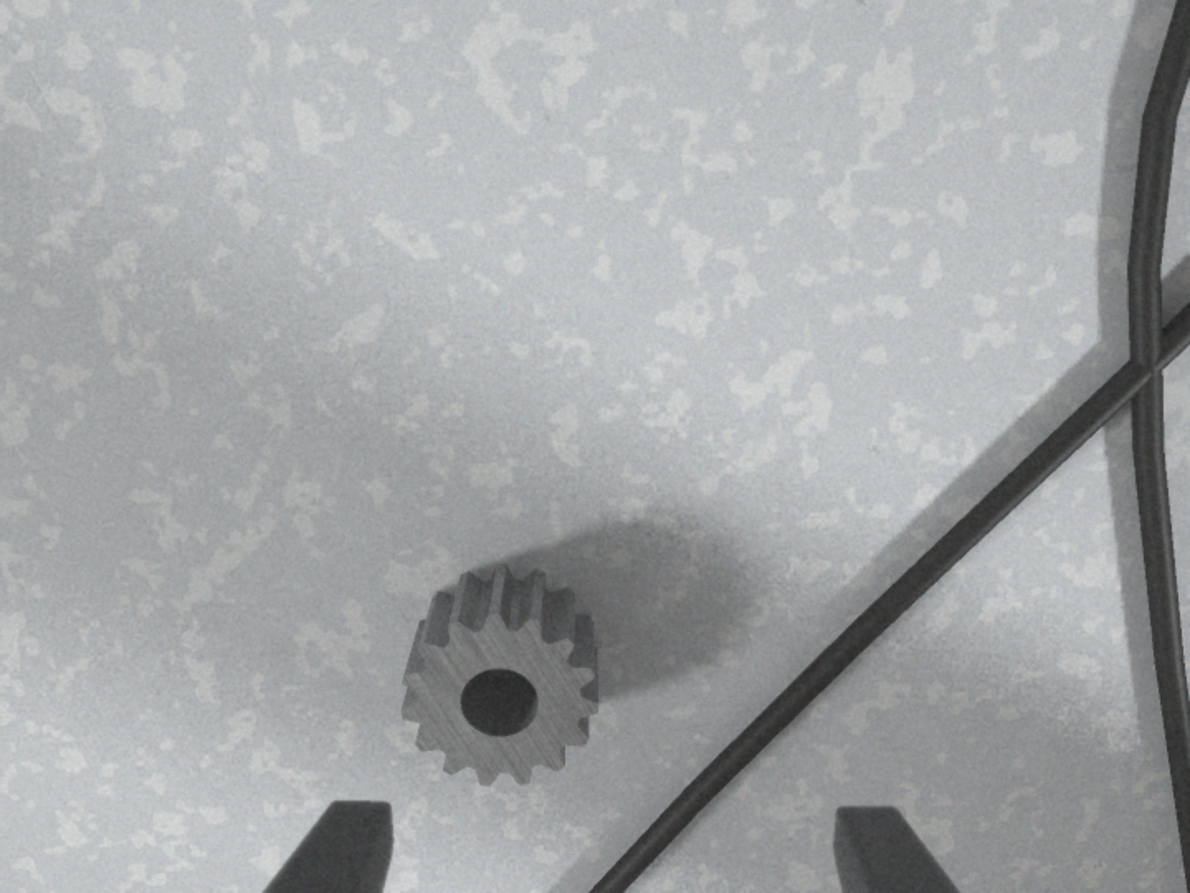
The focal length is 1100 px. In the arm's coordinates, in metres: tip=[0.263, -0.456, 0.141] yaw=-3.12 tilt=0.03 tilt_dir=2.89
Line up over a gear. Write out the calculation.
Gear: pixel (498, 705)
Spot straight below the gripper: (598, 512)
Gap right in the image ~ -0.019 m
Gap up in the image ~ -0.034 m
Image right, in the arm's axes = (cos(yaw), sin(yaw)) = (cos(-3.12), sin(-3.12)) = (-1.000, -0.022)
Image up, in the arm's axes = (-sin(yaw), cos(yaw)) = (0.022, -1.000)
Move = gap right * image right + gap up * image up = -0.019 * (-1.000, -0.022) + (-0.034) * (0.022, -1.000) = (0.018, 0.034) m
New position = tip + move = (0.263, -0.456) + (0.018, 0.034) = (0.281, -0.422) m
Length of the move = sqrt(0.018**2 + 0.034**2) = 0.038 m
Lined up before the move (within 0.02 m)? 0.038 >= 0.02, so no
